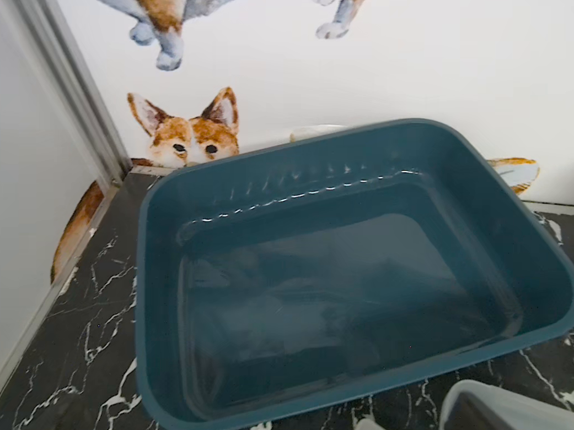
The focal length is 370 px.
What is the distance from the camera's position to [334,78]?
16.09 inches

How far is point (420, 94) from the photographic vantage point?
401 millimetres

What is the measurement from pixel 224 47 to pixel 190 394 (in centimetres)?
33.2

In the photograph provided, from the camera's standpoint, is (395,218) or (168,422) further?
(395,218)

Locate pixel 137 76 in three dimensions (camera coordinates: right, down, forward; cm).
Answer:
(-18.5, -16.1, 44.7)

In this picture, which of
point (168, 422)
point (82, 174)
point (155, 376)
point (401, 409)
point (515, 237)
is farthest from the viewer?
point (82, 174)

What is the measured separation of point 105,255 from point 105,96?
0.644 feet

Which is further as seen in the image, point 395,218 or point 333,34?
point 395,218

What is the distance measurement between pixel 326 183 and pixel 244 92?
14.2 centimetres

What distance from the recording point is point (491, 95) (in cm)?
38.8

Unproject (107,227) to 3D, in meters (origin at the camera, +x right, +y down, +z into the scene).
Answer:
(-0.224, 0.014, 0.453)

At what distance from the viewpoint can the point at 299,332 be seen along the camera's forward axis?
1.168ft

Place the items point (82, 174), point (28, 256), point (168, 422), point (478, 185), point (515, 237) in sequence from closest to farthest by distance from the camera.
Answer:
point (168, 422), point (515, 237), point (478, 185), point (28, 256), point (82, 174)

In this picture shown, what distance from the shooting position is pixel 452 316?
1.177 feet

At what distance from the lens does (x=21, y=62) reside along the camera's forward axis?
378 mm

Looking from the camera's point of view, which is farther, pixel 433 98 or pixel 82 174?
pixel 82 174

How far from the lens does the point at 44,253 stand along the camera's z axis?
1.442 feet

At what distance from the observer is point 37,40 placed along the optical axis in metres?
0.38

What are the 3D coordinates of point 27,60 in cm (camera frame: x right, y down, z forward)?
(-28.0, -15.7, 38.4)

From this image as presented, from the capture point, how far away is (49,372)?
0.35m

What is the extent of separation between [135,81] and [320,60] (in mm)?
232

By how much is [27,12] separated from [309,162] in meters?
0.33

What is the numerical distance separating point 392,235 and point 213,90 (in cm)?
26.6
